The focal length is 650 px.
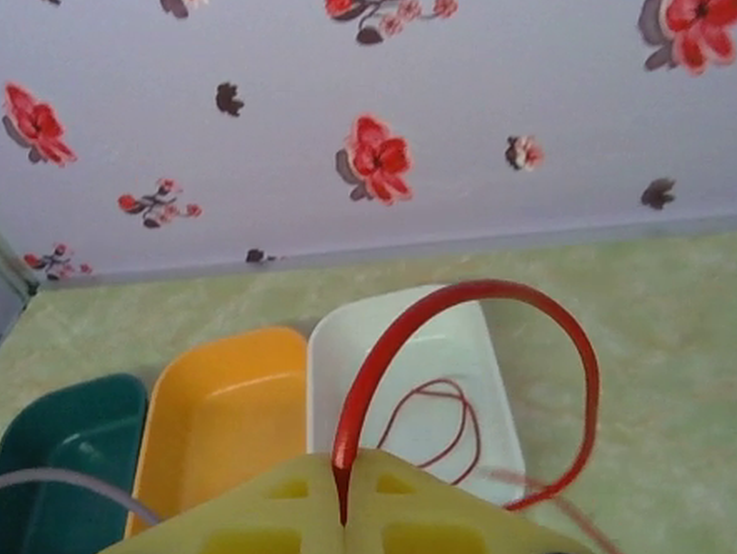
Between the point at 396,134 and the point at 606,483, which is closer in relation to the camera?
the point at 606,483

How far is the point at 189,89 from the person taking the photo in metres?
0.69

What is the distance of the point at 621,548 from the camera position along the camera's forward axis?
1.596ft

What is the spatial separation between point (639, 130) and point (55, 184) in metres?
0.70

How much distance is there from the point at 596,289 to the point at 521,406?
0.488 ft

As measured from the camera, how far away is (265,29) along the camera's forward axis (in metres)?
0.62

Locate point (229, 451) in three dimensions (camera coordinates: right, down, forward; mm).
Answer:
(-136, 168, 634)

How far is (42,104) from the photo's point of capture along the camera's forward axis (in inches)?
28.92

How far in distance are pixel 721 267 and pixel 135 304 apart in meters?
0.68

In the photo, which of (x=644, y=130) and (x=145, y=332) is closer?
(x=644, y=130)

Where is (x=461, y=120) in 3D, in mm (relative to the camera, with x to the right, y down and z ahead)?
(94, -160, 662)

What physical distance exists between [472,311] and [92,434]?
0.43m

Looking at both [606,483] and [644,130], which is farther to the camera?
[644,130]

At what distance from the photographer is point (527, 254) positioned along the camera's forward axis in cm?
71.1

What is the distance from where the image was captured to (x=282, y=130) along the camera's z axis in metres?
0.71

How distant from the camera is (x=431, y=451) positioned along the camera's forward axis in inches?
22.67

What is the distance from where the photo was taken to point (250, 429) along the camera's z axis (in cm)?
64.4
